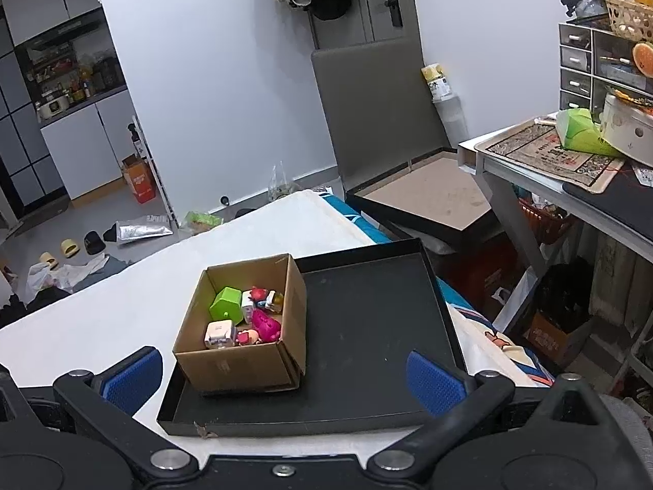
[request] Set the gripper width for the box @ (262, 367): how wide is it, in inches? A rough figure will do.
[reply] 7 in
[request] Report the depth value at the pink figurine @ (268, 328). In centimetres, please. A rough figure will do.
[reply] 58 cm
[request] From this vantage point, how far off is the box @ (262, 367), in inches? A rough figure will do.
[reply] 19 in
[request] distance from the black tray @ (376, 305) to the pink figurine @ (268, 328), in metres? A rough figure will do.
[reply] 0.18 m
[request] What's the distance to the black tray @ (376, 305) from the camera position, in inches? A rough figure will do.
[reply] 24 in
